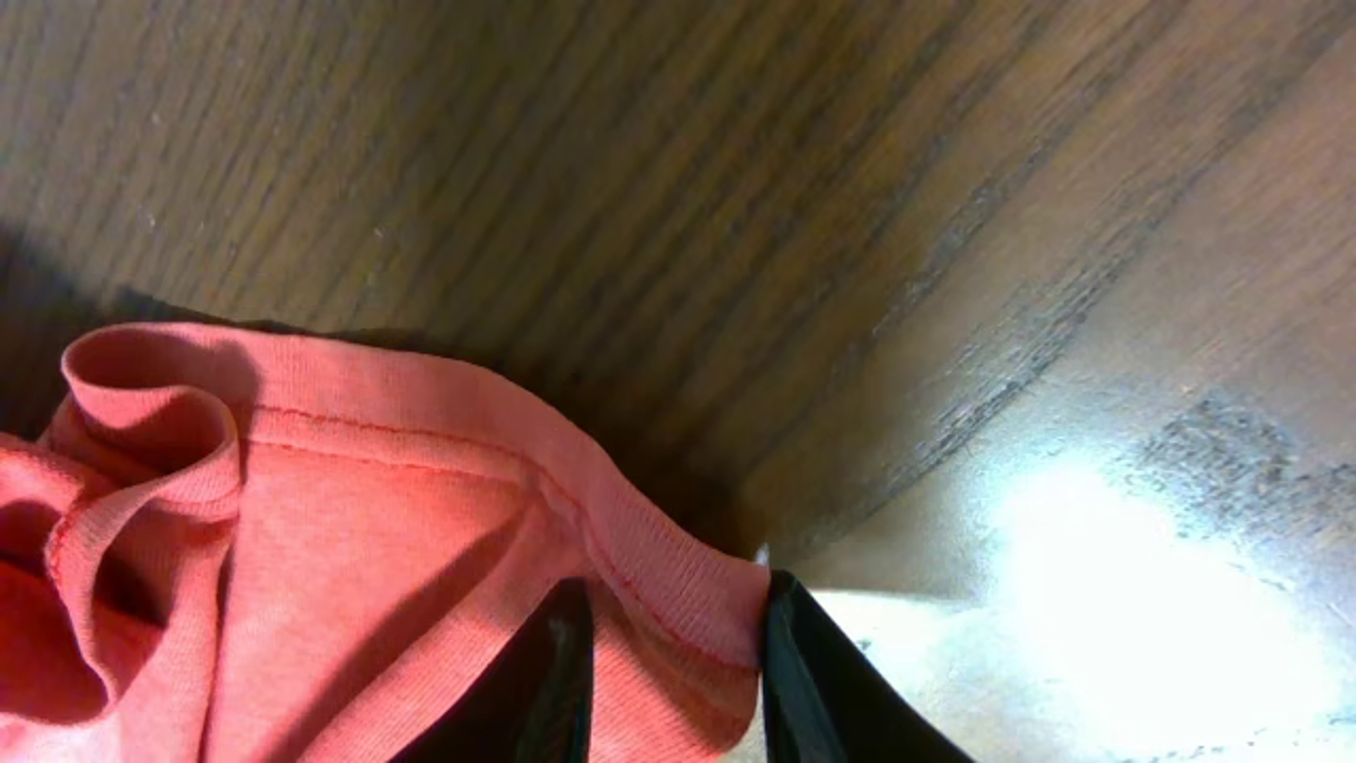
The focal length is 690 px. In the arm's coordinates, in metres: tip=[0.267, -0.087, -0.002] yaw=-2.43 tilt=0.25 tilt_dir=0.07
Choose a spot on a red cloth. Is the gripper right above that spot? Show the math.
Red cloth: at (304, 509)
Going straight down, the gripper lands at: (670, 630)
Error right in the image ≈ -0.062 m
Error up in the image ≈ 0.009 m
Image right, in the arm's axes = (cos(yaw), sin(yaw)) = (cos(-2.43), sin(-2.43)) = (-0.757, -0.653)
Image up, in the arm's axes = (-sin(yaw), cos(yaw)) = (0.653, -0.757)
Move = error right * image right + error up * image up = -0.062 * (-0.757, -0.653) + 0.009 * (0.653, -0.757) = (0.053, 0.034) m
Goal = tip + move = (0.267, -0.087) + (0.053, 0.034) = (0.320, -0.053) m
Length of the move = sqrt(0.053^2 + 0.034^2) = 0.063 m
Lined up (within 0.02 m)? 0.063 >= 0.02, so no
